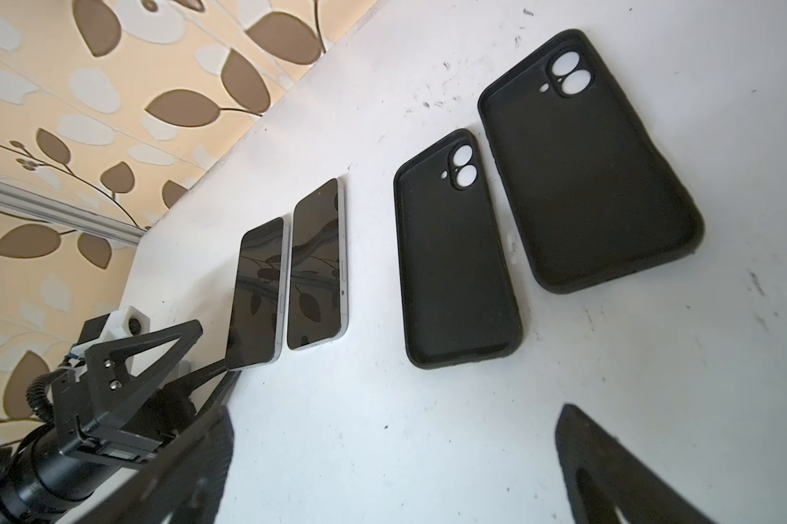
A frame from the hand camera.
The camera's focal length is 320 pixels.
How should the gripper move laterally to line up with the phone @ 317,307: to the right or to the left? left
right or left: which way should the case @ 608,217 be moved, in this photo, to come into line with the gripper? left
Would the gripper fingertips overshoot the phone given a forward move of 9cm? Nope
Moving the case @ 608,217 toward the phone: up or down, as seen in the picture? down
